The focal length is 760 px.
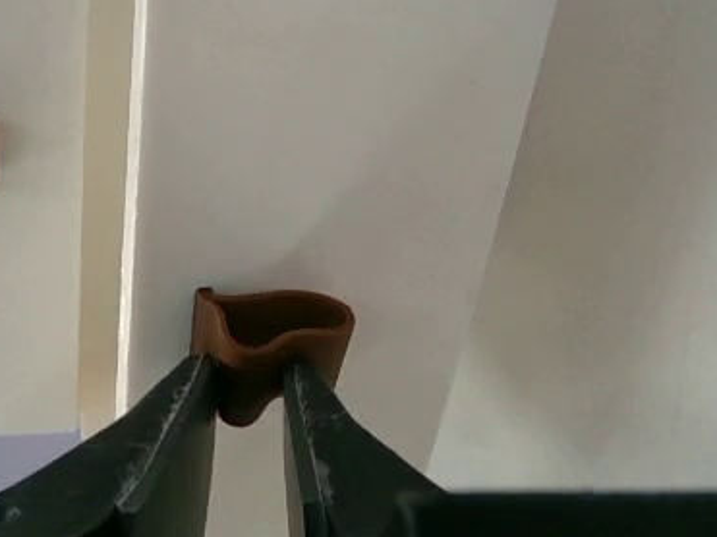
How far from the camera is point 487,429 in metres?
0.296

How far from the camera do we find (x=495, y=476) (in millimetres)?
291

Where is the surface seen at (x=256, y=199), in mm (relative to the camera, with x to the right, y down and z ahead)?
(-19, -12, 135)

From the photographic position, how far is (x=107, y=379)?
0.291 m

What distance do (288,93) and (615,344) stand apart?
0.147 metres

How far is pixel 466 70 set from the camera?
13.9 cm

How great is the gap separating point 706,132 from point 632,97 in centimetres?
3.0

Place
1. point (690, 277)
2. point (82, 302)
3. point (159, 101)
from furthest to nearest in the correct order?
1. point (82, 302)
2. point (690, 277)
3. point (159, 101)

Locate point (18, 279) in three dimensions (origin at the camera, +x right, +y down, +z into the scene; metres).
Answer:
(-0.120, 0.004, 0.256)

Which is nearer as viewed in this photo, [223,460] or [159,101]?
[159,101]

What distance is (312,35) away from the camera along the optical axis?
4.92 inches

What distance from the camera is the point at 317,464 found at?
8.9cm

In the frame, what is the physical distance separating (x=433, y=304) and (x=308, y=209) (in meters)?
0.037

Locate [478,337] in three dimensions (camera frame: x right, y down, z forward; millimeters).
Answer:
(47, 27, 305)

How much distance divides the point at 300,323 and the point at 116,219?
0.135 m

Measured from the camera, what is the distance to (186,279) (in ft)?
0.454

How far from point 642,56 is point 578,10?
0.117 feet

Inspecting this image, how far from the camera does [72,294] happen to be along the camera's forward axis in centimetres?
26.7

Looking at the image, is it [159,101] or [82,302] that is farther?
[82,302]

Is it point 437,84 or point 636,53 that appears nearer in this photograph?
point 437,84

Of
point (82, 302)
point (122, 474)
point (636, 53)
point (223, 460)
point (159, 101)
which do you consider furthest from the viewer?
point (82, 302)

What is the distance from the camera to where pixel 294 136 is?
5.20 inches
